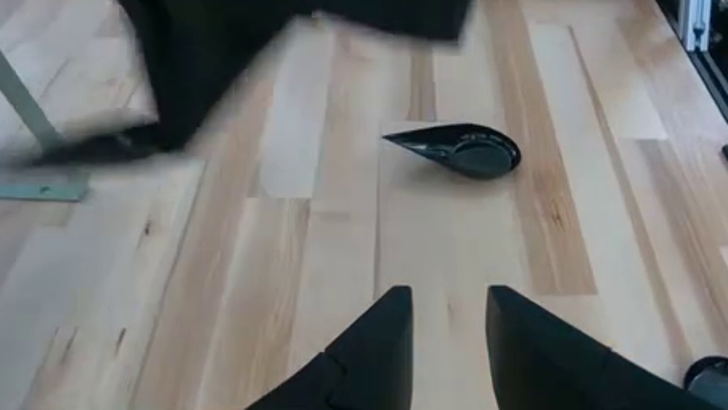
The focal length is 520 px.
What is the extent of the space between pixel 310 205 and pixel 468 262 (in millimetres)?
111

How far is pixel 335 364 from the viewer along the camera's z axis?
0.070 meters

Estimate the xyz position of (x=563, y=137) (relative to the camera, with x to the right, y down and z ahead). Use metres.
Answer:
(0.152, -0.051, 0.387)

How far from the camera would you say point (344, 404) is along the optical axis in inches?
2.35

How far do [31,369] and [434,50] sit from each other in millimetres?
374

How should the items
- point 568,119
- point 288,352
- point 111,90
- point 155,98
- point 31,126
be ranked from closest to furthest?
point 155,98 < point 288,352 < point 31,126 < point 568,119 < point 111,90

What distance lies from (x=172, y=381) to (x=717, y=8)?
62.6cm

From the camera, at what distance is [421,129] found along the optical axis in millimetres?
372

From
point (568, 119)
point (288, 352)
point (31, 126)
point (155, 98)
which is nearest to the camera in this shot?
point (155, 98)

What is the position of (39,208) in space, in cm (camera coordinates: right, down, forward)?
(-21.3, 0.3, 35.8)

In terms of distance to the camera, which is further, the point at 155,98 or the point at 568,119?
the point at 568,119

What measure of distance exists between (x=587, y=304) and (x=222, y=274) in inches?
8.56

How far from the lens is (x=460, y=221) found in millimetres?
338

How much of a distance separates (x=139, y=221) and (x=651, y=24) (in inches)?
19.03

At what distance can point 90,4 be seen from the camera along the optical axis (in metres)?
0.528

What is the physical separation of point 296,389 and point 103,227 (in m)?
0.323

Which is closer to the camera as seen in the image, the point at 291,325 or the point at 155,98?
the point at 155,98

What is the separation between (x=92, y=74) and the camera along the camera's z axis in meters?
0.453

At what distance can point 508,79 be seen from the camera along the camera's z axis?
0.435 m

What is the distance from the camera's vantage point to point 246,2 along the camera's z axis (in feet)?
0.580

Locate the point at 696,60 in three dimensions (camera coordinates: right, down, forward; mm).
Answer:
(300, -131, 447)

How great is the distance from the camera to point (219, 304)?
30.5 centimetres

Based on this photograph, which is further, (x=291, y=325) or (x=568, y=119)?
(x=568, y=119)
